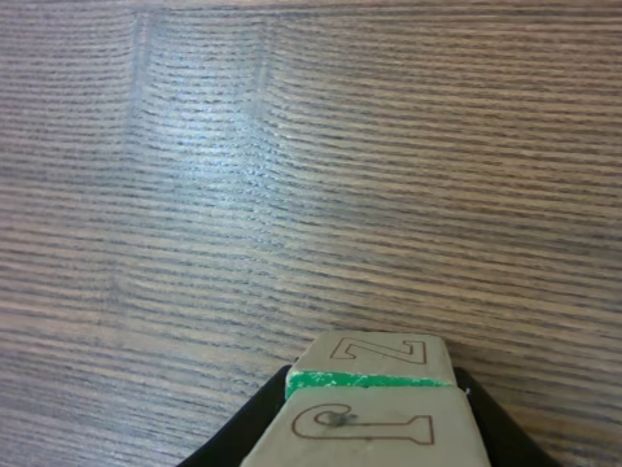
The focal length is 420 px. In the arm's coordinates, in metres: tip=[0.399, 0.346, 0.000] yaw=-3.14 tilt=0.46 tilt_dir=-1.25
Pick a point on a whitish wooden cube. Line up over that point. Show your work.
Whitish wooden cube: pixel (373, 427)
Going straight down, the gripper lands at: (381, 370)
Gap right in the picture ≈ 0.006 m
Gap up in the picture ≈ 0.007 m (as if seen from straight overhead; perspective puts the point's pixel below the landing spot)
Picture right, in the arm's axes = (cos(yaw), sin(yaw)) = (cos(-3.14), sin(-3.14)) = (-1.000, -0.002)
Picture up, in the arm's axes = (-sin(yaw), cos(yaw)) = (0.002, -1.000)
Move = gap right × picture right + gap up × picture up = 0.006 × (-1.000, -0.002) + 0.007 × (0.002, -1.000) = (-0.006, -0.007) m
New position = tip + move = (0.399, 0.346) + (-0.006, -0.007) = (0.393, 0.339) m
Distance to move = √((-0.006)² + (-0.007)²) = 0.009 m
Lined up already (within 0.02 m)? 0.009 < 0.02, so yes
